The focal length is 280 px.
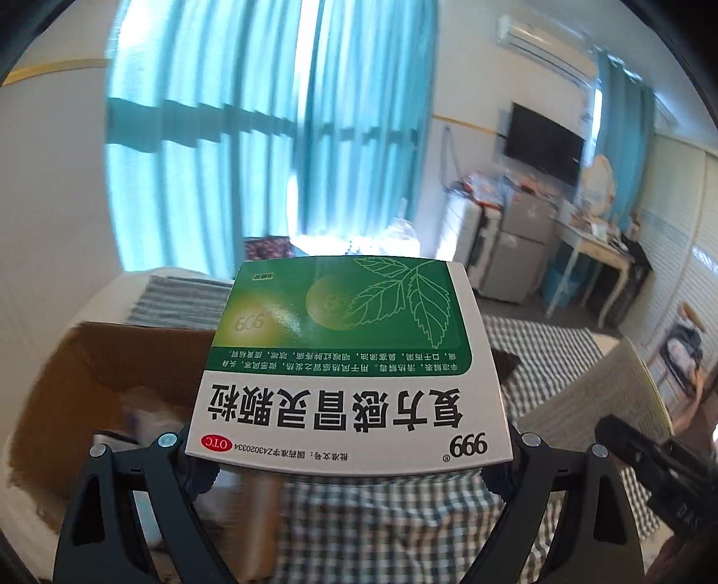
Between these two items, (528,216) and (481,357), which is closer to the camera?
(481,357)

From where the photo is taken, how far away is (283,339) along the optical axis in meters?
0.088

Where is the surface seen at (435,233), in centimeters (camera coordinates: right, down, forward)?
(61.7, -52.0, 182.7)

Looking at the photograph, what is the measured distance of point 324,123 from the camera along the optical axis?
61.00 inches

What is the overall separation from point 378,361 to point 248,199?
148.8 centimetres

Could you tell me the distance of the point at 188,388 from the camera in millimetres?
226

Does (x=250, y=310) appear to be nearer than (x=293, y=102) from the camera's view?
Yes

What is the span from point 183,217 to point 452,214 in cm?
146.8

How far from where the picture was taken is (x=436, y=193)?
1676 mm

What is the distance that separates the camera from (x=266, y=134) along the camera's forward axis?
1224 mm

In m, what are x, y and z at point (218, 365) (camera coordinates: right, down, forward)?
(-0.043, 0.019, 0.083)

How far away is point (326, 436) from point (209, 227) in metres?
1.030

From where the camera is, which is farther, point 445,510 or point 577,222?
point 577,222

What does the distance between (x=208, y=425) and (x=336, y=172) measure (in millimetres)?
1930

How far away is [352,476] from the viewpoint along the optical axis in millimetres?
62

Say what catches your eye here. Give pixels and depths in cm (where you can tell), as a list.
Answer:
- open brown cardboard carton (103, 368)
- flat white-and-green cardboard medicine box (345, 359): 8.3 cm

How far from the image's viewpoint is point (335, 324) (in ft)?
0.302

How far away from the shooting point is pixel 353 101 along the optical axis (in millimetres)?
1447
